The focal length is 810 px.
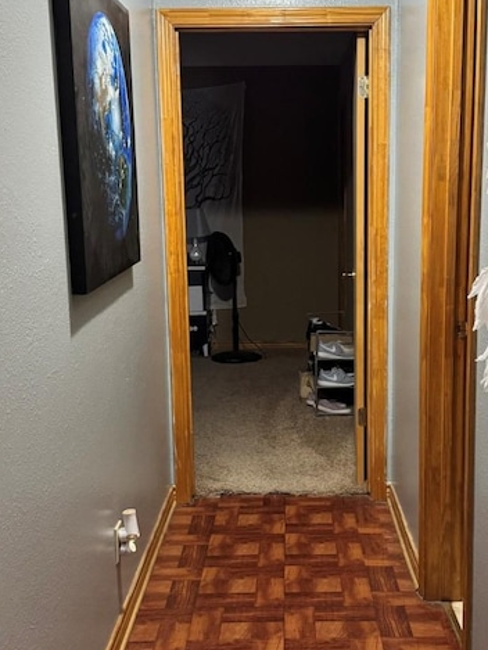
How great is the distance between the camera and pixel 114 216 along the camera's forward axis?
7.72 ft

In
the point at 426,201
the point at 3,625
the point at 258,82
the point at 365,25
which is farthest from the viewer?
the point at 258,82

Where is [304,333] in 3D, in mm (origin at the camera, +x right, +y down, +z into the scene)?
(502, 69, 6678)

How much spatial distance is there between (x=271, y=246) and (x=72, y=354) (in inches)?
183

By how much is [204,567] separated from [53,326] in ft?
4.88

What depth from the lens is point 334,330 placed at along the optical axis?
4.93 meters

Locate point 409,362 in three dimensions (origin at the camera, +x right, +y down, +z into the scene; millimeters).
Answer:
(621, 140, 3002)

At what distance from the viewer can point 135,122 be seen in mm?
2791

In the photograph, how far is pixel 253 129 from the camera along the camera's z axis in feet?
20.9

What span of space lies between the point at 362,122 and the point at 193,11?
2.69 ft

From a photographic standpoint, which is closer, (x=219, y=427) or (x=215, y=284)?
(x=219, y=427)

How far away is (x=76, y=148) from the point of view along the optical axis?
197 centimetres

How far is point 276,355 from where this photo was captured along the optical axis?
639 cm

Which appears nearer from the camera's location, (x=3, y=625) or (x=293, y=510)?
(x=3, y=625)

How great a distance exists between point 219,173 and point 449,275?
4.00m

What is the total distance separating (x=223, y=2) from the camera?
129 inches

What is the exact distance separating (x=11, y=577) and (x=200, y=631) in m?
1.15

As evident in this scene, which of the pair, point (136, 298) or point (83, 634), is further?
point (136, 298)

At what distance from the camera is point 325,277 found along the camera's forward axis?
6.56 meters

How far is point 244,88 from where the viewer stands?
6.26m

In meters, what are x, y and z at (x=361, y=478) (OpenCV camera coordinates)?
(0.54, 0.70, 3.68)

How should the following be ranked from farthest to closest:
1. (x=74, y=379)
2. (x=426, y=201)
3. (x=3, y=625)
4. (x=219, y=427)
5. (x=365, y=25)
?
(x=219, y=427) > (x=365, y=25) > (x=426, y=201) > (x=74, y=379) > (x=3, y=625)

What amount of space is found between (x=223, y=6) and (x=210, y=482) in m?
2.08
